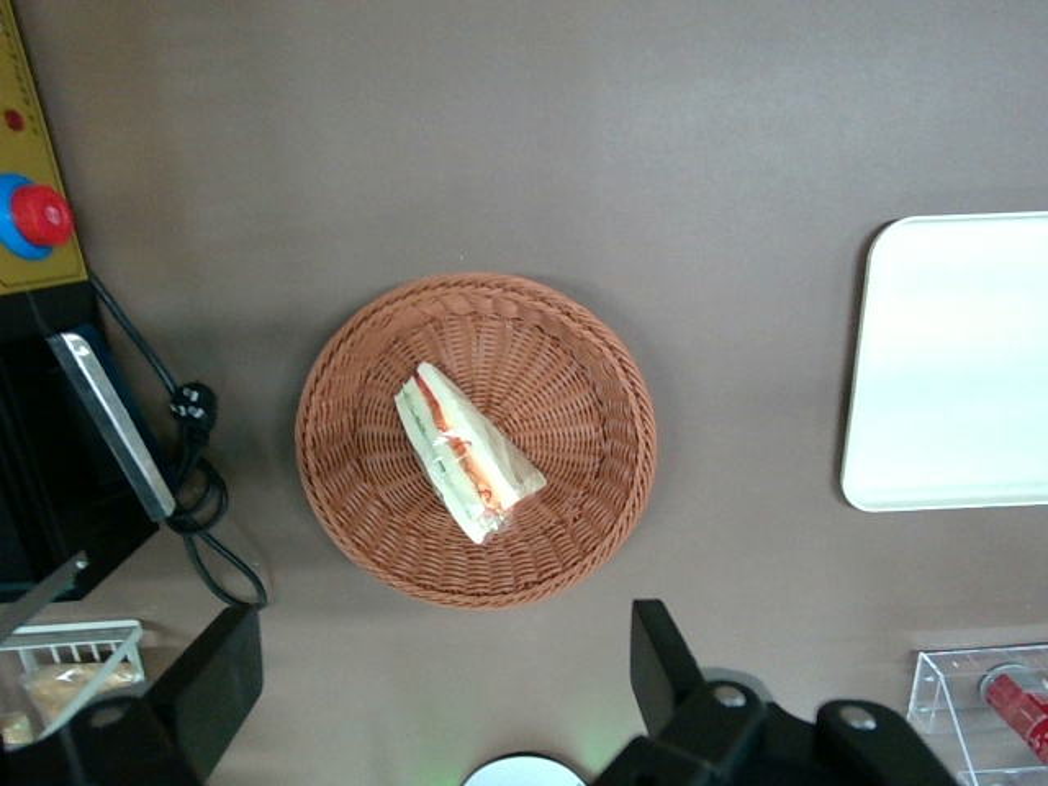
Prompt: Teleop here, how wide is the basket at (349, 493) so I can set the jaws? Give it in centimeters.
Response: 29.1 centimeters.

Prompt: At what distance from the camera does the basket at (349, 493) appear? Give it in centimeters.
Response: 55.6 centimeters.

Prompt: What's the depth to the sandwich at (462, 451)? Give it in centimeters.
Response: 47.9 centimeters.

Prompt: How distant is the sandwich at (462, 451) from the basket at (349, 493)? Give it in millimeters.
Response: 139 millimeters.

